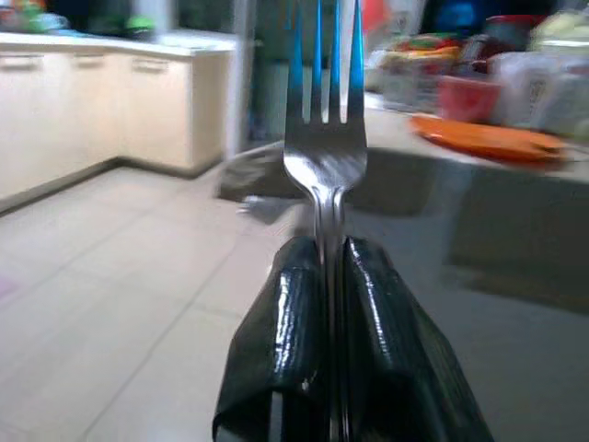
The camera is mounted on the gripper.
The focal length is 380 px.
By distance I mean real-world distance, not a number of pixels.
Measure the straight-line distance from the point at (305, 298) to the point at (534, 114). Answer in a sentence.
My estimate is 0.865 metres.
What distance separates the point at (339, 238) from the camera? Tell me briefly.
0.097 metres from the camera.
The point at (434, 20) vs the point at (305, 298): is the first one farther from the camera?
yes
